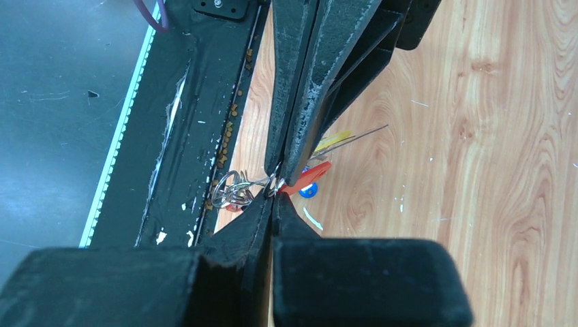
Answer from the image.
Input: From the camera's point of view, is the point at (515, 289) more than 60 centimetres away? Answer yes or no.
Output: no
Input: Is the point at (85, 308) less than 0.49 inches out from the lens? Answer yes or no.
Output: no
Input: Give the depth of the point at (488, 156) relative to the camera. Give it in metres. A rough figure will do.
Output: approx. 0.35 metres
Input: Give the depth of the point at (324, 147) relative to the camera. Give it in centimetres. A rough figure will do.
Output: approx. 36 centimetres
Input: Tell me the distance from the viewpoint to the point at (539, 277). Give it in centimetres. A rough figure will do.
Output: approx. 34 centimetres
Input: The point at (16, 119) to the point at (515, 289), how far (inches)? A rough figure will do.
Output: approx. 25 inches
